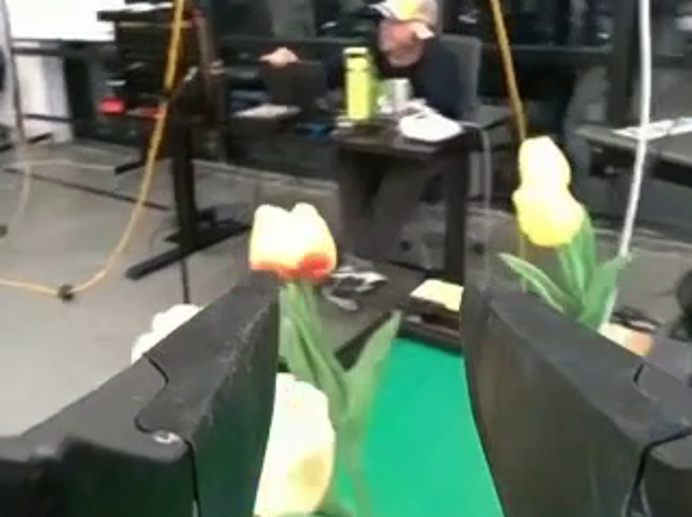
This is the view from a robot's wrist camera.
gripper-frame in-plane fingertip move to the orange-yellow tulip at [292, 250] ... 21 mm to the left / 111 mm down
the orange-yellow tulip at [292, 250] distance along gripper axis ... 251 mm
